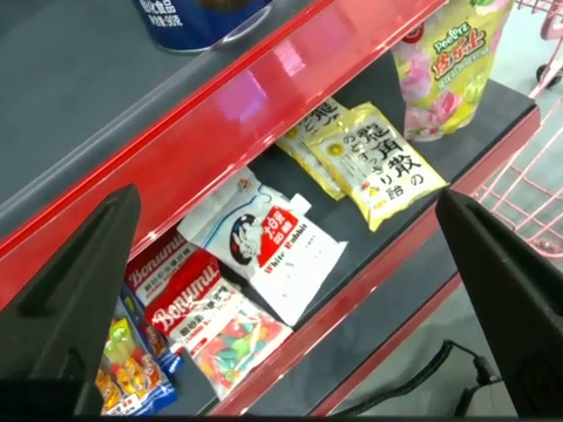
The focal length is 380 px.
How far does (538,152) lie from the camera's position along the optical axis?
1.137 m

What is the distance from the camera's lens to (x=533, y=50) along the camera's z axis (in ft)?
4.062

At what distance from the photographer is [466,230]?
0.113 metres

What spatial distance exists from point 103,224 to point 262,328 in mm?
442

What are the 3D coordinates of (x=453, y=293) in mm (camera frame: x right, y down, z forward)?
(423, 206, 984)

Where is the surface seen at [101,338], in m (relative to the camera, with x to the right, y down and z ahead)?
(-0.045, 0.032, 0.094)

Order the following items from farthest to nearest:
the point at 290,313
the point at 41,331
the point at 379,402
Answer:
the point at 379,402 > the point at 290,313 > the point at 41,331

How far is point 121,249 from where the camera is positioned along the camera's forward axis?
10.9 cm

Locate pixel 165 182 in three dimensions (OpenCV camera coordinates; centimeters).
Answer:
(-5.1, -1.2, 16.9)

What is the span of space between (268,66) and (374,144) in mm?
453

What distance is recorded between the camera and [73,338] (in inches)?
3.11

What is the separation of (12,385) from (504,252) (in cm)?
11.0

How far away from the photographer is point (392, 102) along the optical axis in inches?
25.45

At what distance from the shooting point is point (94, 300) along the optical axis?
0.296 ft

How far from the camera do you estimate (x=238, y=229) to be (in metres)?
0.549

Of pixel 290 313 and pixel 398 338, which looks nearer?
pixel 290 313

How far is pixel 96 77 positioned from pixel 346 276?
0.431 metres

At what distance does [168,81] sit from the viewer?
168mm

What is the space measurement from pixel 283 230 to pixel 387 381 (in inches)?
23.25

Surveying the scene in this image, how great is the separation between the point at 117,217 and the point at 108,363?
489 mm

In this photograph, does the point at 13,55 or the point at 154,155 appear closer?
the point at 154,155

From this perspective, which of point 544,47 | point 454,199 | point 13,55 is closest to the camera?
point 454,199

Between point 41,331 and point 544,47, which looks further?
point 544,47
